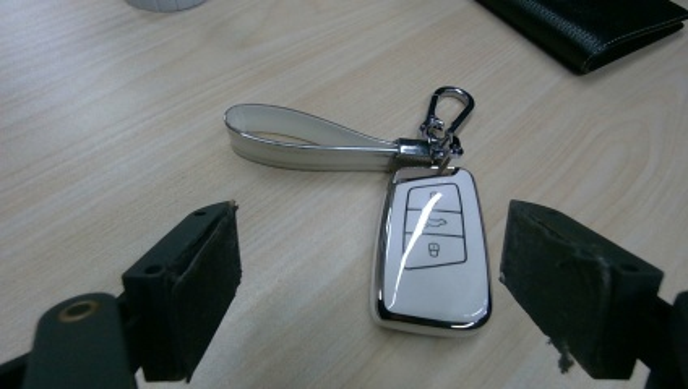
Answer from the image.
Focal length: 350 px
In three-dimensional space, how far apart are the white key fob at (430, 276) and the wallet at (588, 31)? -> approx. 18.7 cm
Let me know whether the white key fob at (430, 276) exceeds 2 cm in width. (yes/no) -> yes
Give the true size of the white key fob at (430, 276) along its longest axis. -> approx. 6.3 cm
